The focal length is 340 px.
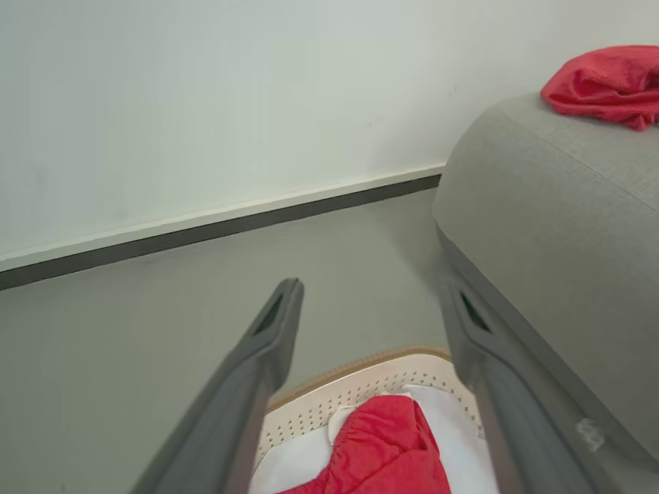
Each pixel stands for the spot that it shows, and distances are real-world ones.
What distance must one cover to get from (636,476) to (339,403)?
441 millimetres

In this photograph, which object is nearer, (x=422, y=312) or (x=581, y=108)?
(x=581, y=108)

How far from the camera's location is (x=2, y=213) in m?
0.56

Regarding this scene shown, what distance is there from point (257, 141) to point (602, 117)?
0.54m

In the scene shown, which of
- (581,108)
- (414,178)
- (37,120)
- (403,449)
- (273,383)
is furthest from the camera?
(414,178)

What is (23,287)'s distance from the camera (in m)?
0.63

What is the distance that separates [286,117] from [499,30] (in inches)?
18.82

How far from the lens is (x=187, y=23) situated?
1.614 ft

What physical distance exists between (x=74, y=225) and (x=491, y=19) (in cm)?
86.5

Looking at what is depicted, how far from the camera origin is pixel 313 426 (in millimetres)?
404

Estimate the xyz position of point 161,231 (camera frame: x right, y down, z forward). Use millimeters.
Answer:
(-315, -29, 673)

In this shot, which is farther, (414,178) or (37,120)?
(414,178)

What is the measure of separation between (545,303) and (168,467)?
506 mm

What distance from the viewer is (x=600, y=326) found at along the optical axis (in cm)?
37.2

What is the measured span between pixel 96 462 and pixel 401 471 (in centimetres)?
38.7

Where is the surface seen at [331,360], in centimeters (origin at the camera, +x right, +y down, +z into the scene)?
(0.4, 18.3, 54.6)

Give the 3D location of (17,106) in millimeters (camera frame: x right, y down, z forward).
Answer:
(-414, -188, 478)

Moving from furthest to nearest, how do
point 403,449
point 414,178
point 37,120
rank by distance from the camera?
1. point 414,178
2. point 37,120
3. point 403,449

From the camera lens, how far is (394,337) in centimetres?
57.7

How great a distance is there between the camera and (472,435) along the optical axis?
39.3 cm

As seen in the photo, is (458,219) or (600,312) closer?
(600,312)

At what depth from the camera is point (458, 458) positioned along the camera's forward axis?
1.277 ft

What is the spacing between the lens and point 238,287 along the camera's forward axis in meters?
0.65
